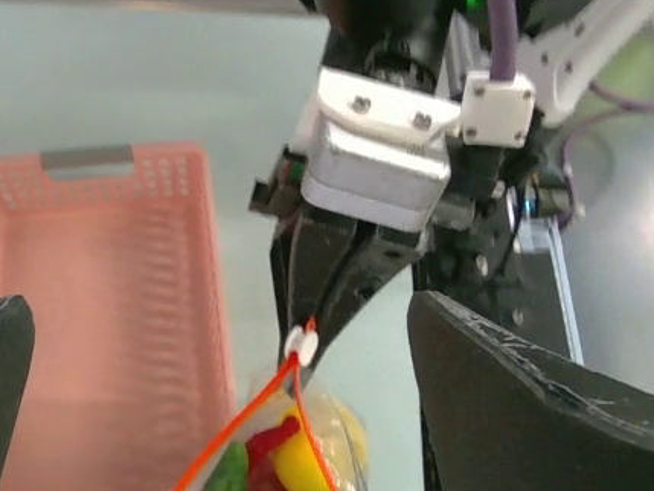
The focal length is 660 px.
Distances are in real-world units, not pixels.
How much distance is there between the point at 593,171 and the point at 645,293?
134 mm

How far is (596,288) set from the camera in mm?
643

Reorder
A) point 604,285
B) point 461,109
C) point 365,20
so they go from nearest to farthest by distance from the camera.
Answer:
point 461,109
point 365,20
point 604,285

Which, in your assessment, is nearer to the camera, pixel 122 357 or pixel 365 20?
pixel 365 20

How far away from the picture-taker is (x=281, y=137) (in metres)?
0.680

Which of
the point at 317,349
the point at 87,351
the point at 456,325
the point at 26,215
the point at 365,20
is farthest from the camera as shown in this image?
the point at 26,215

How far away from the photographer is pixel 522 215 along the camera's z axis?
64.4 centimetres

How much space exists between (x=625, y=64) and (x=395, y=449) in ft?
1.699

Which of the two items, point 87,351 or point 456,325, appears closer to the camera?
point 456,325

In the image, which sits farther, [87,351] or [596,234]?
[596,234]

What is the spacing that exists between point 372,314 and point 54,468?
29.9 centimetres

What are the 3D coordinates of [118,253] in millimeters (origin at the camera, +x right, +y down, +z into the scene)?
(-195, 8, 591)

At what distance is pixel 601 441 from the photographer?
79 millimetres

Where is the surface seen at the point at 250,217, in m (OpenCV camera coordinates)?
(-0.076, -0.027, 0.631)

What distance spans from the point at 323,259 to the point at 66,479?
34.8 centimetres

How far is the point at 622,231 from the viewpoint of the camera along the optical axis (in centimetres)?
67.8

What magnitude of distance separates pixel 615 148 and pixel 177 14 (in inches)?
19.66

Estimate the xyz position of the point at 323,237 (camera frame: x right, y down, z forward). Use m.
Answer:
(-0.002, -0.004, 0.265)

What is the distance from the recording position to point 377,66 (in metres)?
0.286

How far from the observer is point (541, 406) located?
0.302 ft

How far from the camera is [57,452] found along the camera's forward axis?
50.5cm

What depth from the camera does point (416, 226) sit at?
22.0 centimetres
